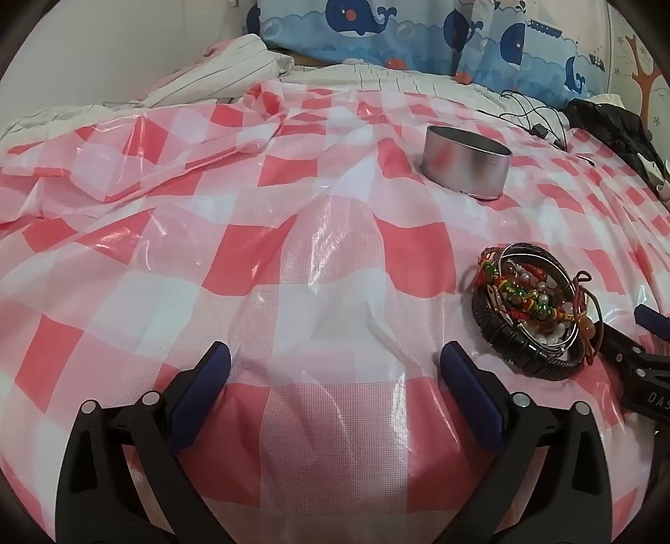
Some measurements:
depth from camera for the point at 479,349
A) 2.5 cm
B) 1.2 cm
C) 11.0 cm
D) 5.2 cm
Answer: C
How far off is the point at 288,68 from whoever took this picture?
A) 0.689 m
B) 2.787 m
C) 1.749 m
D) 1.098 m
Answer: A
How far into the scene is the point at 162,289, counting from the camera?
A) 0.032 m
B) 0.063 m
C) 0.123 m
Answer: C
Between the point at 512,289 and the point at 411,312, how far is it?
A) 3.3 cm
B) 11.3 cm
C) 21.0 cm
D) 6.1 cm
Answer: D
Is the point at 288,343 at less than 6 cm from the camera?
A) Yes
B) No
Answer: B
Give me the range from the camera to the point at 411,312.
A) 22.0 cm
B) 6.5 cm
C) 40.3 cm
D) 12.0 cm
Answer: D
